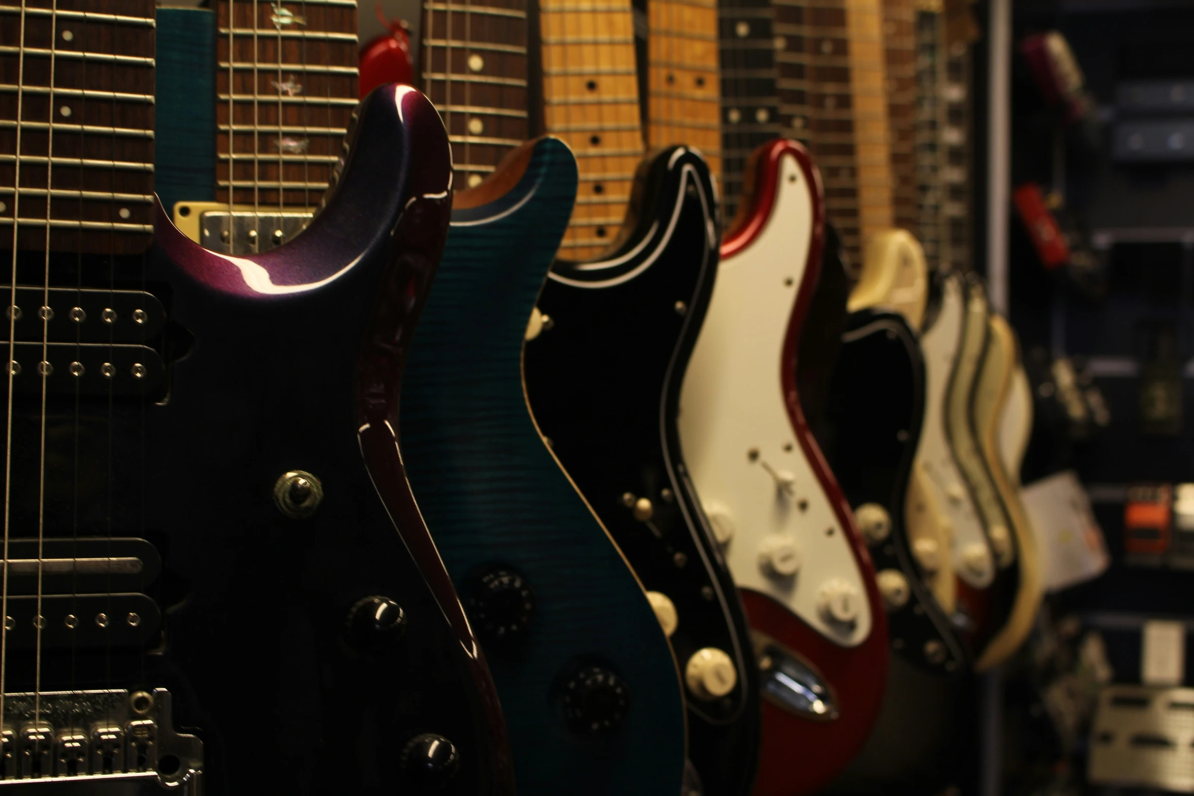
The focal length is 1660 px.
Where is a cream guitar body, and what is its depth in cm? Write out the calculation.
Location: (1005, 481)
Edges: (995, 316), (1009, 657)
Span in pixels = √((1009 − 995)² + (657 − 316)²) = 341 px
Real span ≈ 24.4 cm
Depth = focal length × real span ÷ span in pixels = 1660 × 24.4 ÷ 341 = 118.8 cm
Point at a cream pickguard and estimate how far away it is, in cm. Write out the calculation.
Location: (762, 431)
Edges: (783, 159), (809, 624)
Span in pixels = √((809 − 783)² + (624 − 159)²) = 466 px
Real span ≈ 24.3 cm
Depth = focal length × real span ÷ span in pixels = 1660 × 24.3 ÷ 466 = 86.6 cm
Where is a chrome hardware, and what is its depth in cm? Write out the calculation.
Location: (793, 681)
Edges: (751, 631), (831, 719)
Span in pixels = √((831 − 751)² + (719 − 631)²) = 119 px
Real span ≈ 6.0 cm
Depth = focal length × real span ÷ span in pixels = 1660 × 6.0 ÷ 119 = 83.7 cm
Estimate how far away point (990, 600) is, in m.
1.153
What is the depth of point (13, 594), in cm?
60.1
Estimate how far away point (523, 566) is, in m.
0.698
